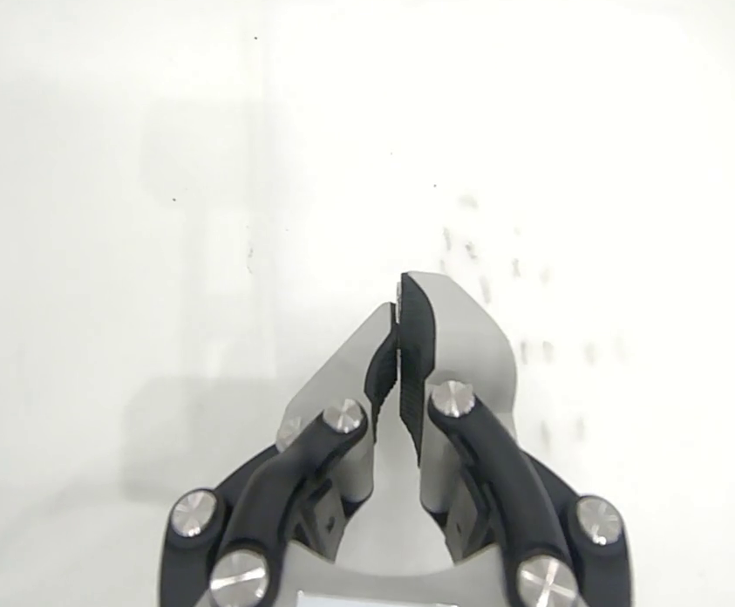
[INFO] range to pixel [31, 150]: 15.4 cm
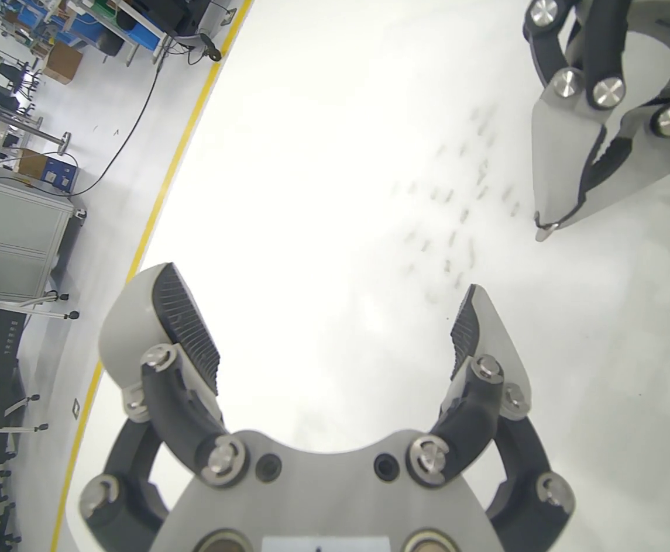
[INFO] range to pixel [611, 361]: 13.6 cm
